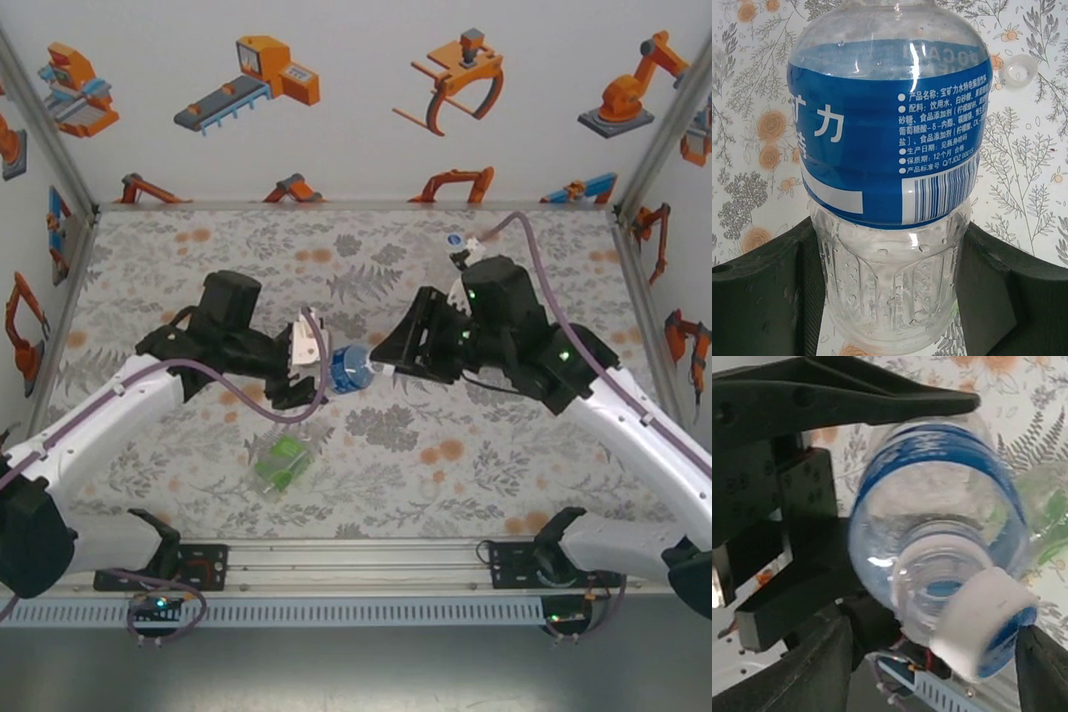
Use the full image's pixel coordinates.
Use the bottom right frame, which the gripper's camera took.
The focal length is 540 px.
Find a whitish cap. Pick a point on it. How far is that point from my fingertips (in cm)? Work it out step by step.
Where the fingertips would meet: pixel (933, 631), depth ≈ 14.9 cm
Whitish cap: pixel (978, 626), depth ≈ 14.1 cm
Ahead = object depth − fingertip depth = 14.1 − 14.9 = -0.8 cm
Right of the fingertips ≈ 1.2 cm
Down from the fingertips ≈ -0.2 cm
Straight-line distance = √(ahead² + right² + down²) = √((-0.8)² + 1.2² + (-0.2)²) = 1.5 cm
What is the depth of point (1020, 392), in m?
0.43
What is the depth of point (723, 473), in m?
0.20
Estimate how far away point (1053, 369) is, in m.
0.41
